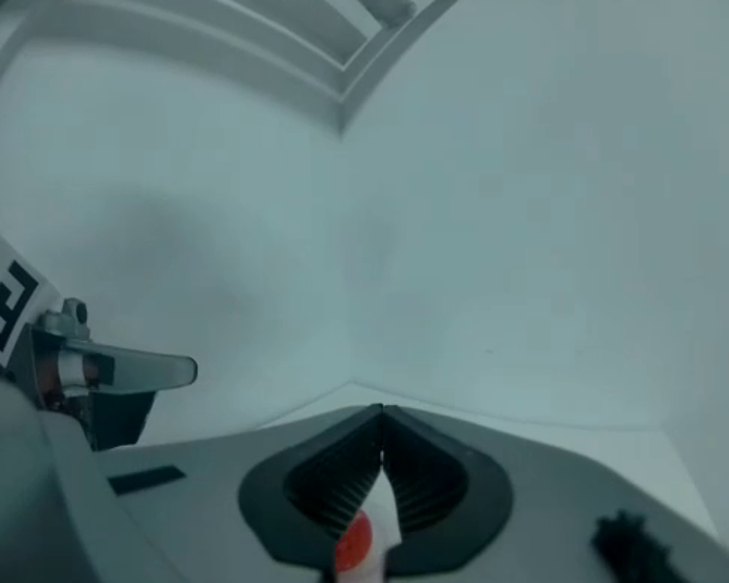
- estimated depth of the surface at column 313, row 94: 60 centimetres
- estimated depth of the surface at column 421, row 316: 52 centimetres
- estimated depth of the surface at column 556, row 263: 33 centimetres
- estimated depth of the surface at column 349, row 193: 66 centimetres
